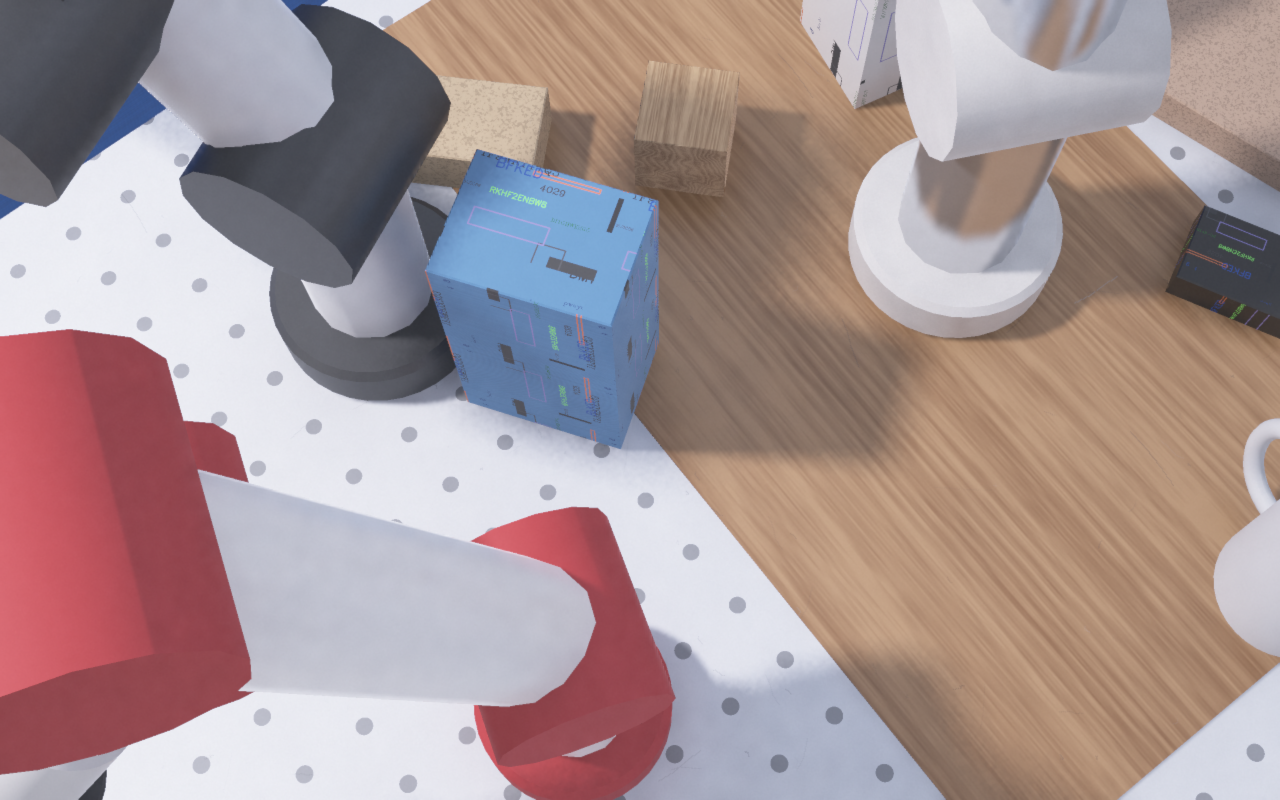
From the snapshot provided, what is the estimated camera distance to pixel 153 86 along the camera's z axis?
617 millimetres

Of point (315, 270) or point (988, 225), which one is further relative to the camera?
point (988, 225)

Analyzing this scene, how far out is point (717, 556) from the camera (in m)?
0.79

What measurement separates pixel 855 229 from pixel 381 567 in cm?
45.2

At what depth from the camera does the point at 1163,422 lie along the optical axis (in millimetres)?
816

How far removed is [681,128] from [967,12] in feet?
0.75

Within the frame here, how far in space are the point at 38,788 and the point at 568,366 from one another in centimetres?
30.3

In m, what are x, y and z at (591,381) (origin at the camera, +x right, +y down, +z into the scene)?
(-0.023, -0.009, 0.734)

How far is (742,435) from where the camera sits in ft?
2.68

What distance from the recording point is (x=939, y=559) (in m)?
0.79

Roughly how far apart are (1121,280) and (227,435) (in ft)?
1.73

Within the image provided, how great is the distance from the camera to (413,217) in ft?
2.45

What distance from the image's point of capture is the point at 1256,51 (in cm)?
87.0

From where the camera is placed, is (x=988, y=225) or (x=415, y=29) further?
(x=415, y=29)

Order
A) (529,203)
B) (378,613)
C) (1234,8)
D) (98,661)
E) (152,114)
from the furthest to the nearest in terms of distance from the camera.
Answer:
(152,114) > (1234,8) > (529,203) > (378,613) > (98,661)

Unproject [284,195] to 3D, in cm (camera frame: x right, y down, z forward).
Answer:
(-14.7, -8.5, 63.4)

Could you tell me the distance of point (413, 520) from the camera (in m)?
0.80
